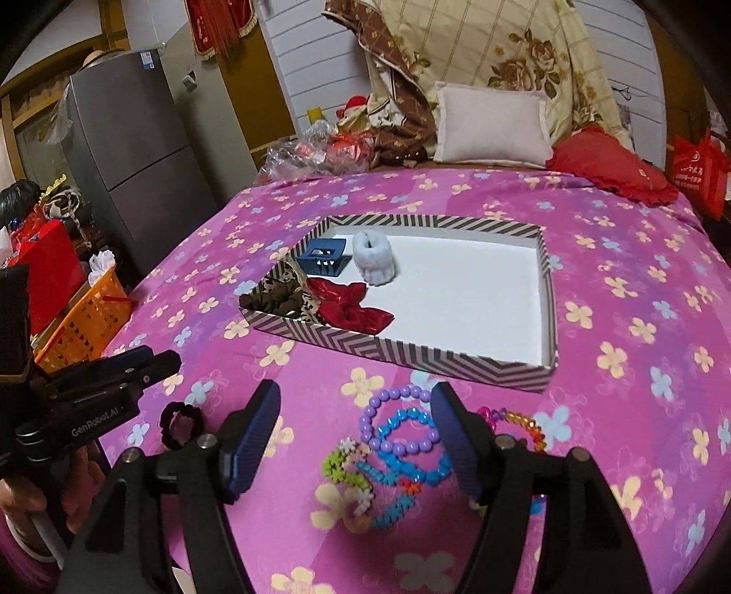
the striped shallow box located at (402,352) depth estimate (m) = 0.23
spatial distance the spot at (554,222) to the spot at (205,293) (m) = 0.61
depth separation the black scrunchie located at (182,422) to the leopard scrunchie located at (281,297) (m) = 0.08
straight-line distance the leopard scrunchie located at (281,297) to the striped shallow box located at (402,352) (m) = 0.18
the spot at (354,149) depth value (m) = 0.86
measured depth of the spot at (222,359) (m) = 0.31
